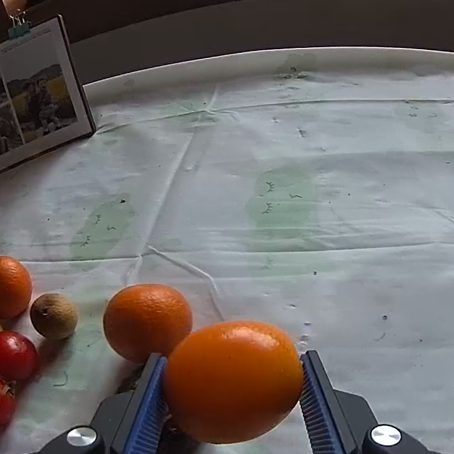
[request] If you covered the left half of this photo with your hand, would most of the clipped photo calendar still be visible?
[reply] no
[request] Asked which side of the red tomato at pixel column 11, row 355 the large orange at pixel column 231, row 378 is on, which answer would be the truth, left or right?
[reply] right
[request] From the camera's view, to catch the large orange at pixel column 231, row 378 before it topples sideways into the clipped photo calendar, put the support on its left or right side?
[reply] left
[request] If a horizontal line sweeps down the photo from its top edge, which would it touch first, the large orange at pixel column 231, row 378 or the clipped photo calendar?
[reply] the clipped photo calendar
